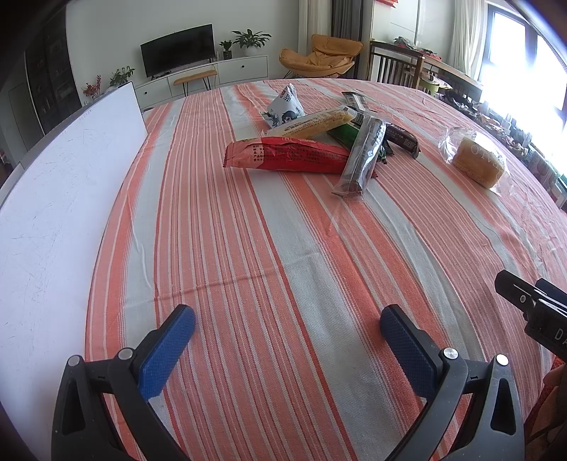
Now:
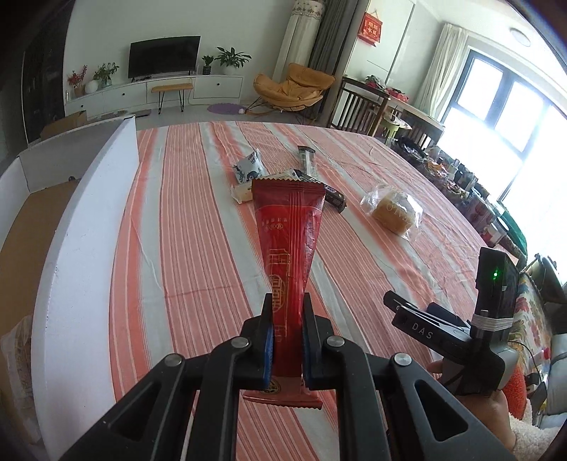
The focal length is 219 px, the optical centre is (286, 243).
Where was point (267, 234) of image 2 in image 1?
moved
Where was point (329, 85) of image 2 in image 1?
[358, 51]
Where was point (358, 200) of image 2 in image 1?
[431, 146]
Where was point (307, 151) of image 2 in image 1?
[354, 95]
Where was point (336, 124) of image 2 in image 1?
hidden
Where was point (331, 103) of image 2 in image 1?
[364, 71]
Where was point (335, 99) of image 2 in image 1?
[367, 65]
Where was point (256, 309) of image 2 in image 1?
[310, 314]
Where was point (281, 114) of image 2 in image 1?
hidden
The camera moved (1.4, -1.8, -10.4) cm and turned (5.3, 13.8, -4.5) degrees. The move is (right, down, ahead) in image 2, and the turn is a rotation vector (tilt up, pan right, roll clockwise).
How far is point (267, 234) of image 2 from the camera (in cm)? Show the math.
In image 1: it moved, so can't triangulate
Depth by eye ≈ 10.1 cm
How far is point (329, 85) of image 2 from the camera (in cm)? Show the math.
In image 1: (358, 51)
Lens distortion: too large to triangulate
Depth by eye ≈ 189.3 cm
